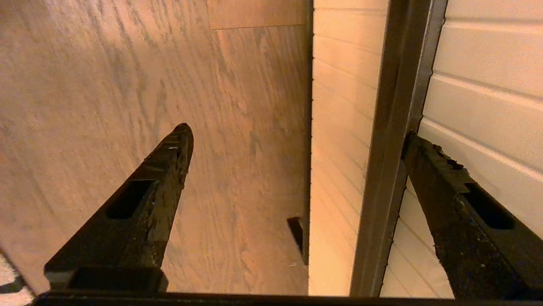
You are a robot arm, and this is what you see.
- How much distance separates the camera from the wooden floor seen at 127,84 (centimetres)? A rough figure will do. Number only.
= 34
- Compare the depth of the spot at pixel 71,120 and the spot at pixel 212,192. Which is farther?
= spot at pixel 212,192
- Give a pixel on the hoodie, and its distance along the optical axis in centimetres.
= Not found
